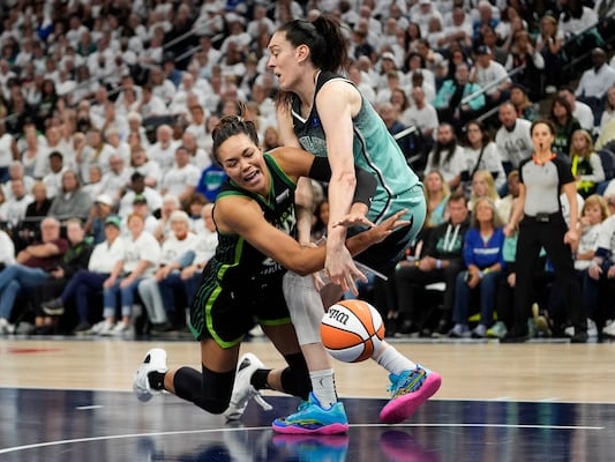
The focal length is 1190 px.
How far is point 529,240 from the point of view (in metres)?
10.2

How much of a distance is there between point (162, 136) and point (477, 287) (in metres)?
5.46

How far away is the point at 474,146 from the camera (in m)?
12.2

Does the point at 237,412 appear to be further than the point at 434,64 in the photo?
No

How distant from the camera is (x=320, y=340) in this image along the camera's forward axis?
462cm

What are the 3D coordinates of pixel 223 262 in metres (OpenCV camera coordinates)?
(-0.35, 0.13, 4.89)

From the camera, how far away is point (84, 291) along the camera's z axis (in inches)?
517

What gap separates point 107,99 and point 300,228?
13728mm

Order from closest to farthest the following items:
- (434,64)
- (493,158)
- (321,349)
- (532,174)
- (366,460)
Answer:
(366,460)
(321,349)
(532,174)
(493,158)
(434,64)

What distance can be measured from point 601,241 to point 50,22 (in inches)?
513

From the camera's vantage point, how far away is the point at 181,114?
1576 cm

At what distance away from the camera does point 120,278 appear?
512 inches

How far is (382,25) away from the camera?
53.4 feet

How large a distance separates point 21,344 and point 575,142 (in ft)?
18.4

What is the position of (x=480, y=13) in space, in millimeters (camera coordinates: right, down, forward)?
(2120, -2664, 14538)

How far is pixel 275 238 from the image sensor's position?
445cm

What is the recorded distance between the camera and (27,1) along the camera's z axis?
21.7 m

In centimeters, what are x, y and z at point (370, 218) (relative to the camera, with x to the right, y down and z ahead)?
(25, -5, 474)

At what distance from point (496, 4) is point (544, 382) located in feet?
30.5

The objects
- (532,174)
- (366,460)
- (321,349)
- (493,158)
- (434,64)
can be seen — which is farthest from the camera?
(434,64)

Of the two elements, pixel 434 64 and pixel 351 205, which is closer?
pixel 351 205

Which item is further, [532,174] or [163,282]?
[163,282]

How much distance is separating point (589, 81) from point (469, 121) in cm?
140
